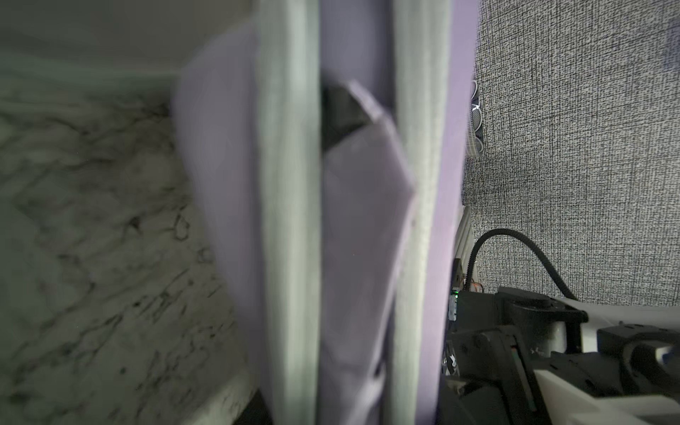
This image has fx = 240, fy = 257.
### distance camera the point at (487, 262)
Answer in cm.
63.0 cm

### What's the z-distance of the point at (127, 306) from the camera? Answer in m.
0.074 m

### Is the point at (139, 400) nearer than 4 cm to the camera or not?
Nope

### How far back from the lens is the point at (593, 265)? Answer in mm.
539 mm

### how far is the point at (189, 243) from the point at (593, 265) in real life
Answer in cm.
77.1 cm

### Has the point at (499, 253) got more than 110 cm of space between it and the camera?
Nope

